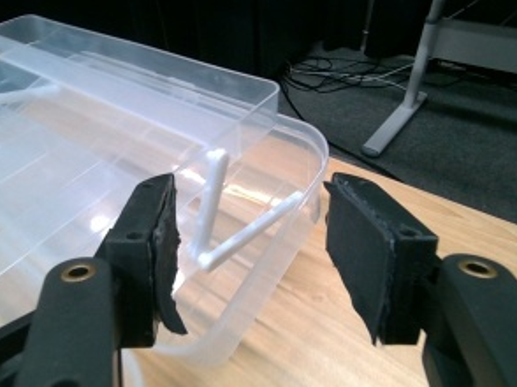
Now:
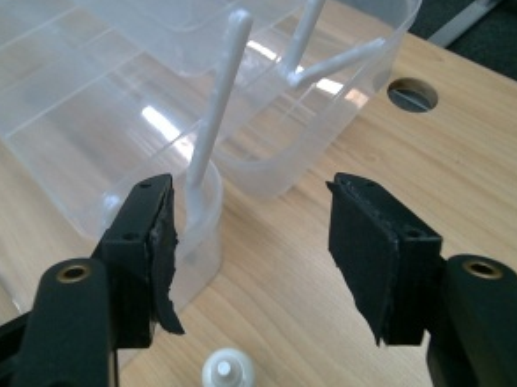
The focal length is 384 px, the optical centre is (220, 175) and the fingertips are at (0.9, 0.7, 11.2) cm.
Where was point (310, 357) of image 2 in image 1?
out of view
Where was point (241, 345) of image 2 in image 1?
out of view
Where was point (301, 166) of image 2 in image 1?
[249, 317]
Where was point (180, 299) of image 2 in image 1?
out of view
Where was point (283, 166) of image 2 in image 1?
[231, 321]
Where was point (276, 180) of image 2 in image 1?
[225, 340]
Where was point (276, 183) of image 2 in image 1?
[225, 344]
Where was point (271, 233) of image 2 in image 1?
out of view
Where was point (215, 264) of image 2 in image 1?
out of view
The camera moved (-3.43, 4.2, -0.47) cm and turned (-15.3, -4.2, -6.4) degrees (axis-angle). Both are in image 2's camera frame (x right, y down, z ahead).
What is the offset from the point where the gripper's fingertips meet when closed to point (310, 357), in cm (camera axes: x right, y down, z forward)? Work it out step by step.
Same point in image 1: out of view, so can't triangulate
Depth by eye: about 26.3 cm
Right of the camera = (x - centre x) * depth / focal length = (310 - 220) * 26.3 / 384 = 6.2 cm
Down from the camera = (y - centre y) * depth / focal length = (357 - 175) * 26.3 / 384 = 12.5 cm
Offset = (right, down, depth) - fingertips = (6.2, 12.5, 26.3) - (0.9, 0.7, 11.2) = (5.3, 11.8, 15.1) cm
Would closing now pinch that exact spot? no
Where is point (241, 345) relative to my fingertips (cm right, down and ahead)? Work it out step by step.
Same point in image 1: out of view, so can't triangulate
Depth by eye: about 26.9 cm
Right of the camera = (x - centre x) * depth / focal length = (241 - 220) * 26.9 / 384 = 1.5 cm
Down from the camera = (y - centre y) * depth / focal length = (345 - 175) * 26.9 / 384 = 11.9 cm
Offset = (right, down, depth) - fingertips = (1.5, 11.9, 26.9) - (0.9, 0.7, 11.2) = (0.6, 11.2, 15.7) cm
Would closing now pinch that exact spot? no
